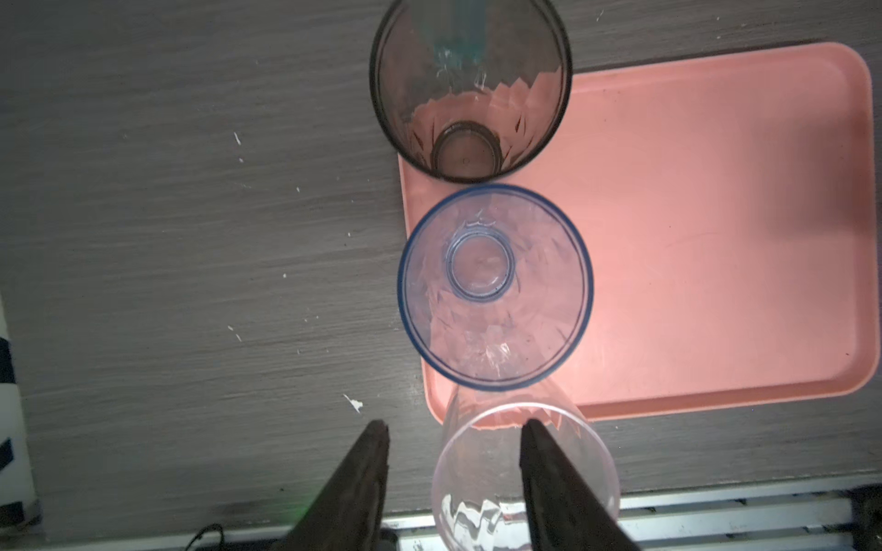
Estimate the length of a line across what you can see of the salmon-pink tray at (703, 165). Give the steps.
True size ≈ 28.5 cm
Opposite edges: (680, 61), (718, 408)
Apparent size = √((718 − 680)² + (408 − 61)²) = 349 px
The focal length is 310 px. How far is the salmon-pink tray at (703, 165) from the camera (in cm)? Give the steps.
Distance = focal length × true size ÷ apparent size = 310 × 28.5 ÷ 349 = 25.3 cm
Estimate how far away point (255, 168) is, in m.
0.274
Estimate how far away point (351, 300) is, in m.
0.280
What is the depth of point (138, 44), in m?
0.270
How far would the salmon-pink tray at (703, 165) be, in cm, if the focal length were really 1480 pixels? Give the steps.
Distance = focal length × true size ÷ apparent size = 1480 × 28.5 ÷ 349 = 120.9 cm
